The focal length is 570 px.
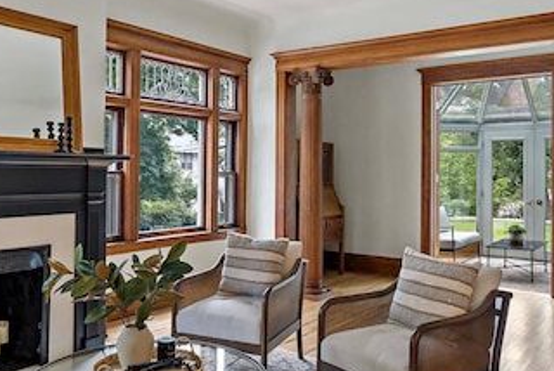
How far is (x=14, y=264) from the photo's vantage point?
3551 mm

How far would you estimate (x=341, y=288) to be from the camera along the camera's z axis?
6.45 m

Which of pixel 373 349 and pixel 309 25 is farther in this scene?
pixel 309 25

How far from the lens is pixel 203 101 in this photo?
18.8 feet

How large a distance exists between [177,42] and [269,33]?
3.80ft

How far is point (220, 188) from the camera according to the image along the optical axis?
600 centimetres

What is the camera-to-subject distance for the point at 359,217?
760 cm

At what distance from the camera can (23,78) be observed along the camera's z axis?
369 centimetres

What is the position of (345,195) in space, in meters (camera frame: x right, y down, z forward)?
(0.91, 0.12, 7.73)

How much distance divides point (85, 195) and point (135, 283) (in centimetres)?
185

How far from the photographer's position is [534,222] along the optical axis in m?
8.45

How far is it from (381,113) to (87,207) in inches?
177

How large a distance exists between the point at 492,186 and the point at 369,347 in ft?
22.5

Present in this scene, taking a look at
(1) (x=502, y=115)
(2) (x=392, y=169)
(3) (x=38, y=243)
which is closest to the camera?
(3) (x=38, y=243)

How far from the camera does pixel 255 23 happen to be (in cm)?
603

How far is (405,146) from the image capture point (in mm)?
7225

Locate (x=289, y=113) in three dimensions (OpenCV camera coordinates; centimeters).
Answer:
(13, -76, 603)

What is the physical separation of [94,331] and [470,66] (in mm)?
5013

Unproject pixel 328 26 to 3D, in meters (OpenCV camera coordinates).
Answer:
(0.50, -1.57, 5.63)

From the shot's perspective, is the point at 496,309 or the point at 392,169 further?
the point at 392,169

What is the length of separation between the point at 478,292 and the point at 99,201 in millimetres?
2569

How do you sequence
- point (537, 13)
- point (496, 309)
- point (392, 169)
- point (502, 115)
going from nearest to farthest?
point (496, 309), point (537, 13), point (392, 169), point (502, 115)

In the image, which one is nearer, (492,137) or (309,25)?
(309,25)
